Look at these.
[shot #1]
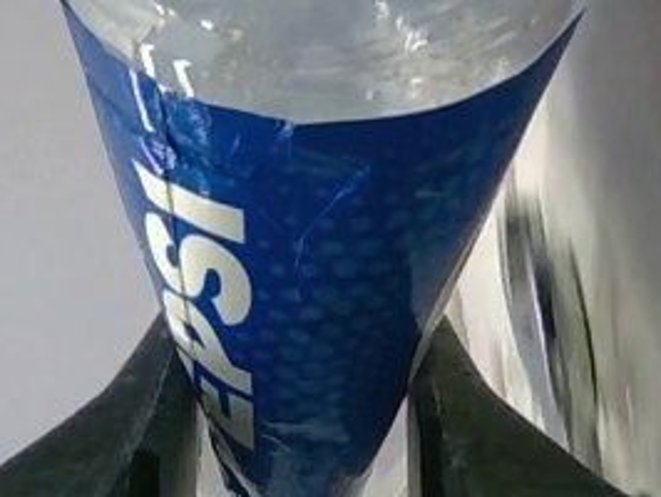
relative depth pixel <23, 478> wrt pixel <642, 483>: -76 mm
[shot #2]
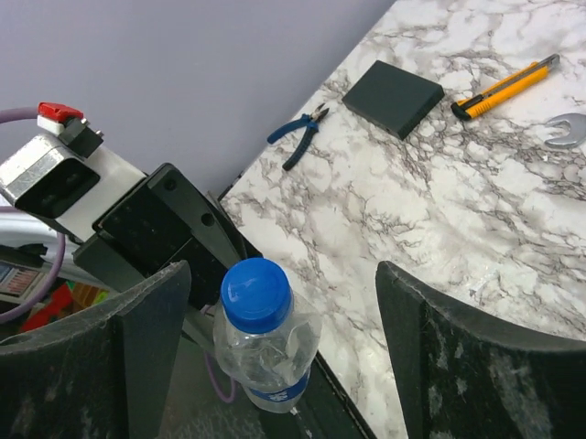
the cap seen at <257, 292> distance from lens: 149 mm
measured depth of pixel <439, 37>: 635 mm
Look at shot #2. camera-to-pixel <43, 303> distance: 2253 mm
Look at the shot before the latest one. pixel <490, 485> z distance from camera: 82 mm
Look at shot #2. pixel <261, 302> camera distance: 147 mm
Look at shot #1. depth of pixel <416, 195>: 85 mm
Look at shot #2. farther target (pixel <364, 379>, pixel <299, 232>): pixel <299, 232>
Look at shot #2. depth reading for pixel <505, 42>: 554 mm
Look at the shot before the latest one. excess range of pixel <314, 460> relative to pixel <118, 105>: 33 mm
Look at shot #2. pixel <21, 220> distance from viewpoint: 403 mm
